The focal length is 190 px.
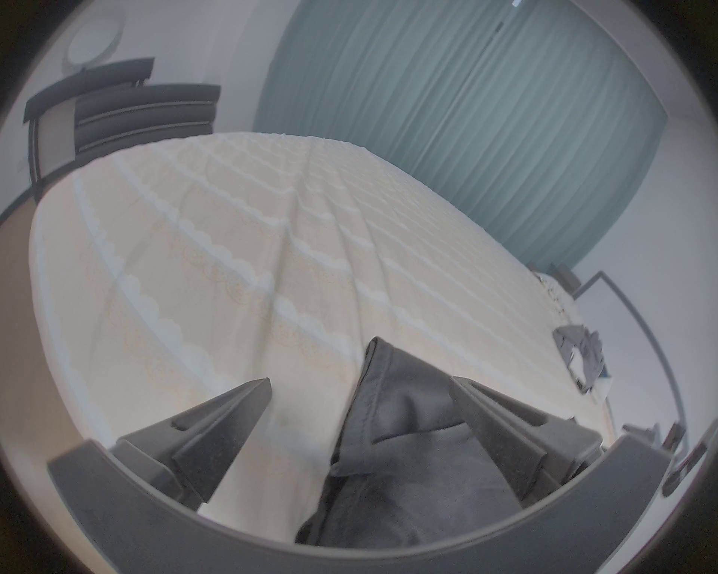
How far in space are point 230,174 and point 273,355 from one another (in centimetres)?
27.3

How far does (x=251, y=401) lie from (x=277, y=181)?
11.85 inches

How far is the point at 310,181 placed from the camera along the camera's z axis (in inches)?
12.67

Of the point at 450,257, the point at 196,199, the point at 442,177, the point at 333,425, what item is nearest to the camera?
the point at 333,425

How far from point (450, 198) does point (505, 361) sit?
4.821 feet

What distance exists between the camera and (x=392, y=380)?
4.94 inches

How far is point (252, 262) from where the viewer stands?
0.156m

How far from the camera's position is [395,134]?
4.040 ft

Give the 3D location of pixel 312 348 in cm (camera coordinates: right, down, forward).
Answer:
(-3.4, 4.5, 13.8)

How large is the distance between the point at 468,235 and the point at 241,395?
0.801 m

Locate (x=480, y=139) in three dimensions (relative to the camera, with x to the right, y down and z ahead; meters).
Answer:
(0.879, -1.065, 1.038)

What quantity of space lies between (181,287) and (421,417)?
19.4 centimetres

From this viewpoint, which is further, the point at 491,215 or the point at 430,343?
the point at 491,215

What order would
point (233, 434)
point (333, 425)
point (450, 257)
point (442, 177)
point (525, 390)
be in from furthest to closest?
point (442, 177)
point (450, 257)
point (525, 390)
point (333, 425)
point (233, 434)

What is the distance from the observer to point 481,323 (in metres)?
0.276

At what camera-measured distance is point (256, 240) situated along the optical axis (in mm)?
175

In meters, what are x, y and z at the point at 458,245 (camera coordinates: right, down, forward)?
(0.275, -0.115, 0.490)

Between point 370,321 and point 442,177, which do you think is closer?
point 370,321

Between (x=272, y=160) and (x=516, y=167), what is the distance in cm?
164.1

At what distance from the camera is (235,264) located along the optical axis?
0.147 m

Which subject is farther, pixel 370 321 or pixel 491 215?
pixel 491 215

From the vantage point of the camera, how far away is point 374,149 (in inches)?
52.89

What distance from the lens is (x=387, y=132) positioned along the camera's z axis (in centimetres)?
123.9
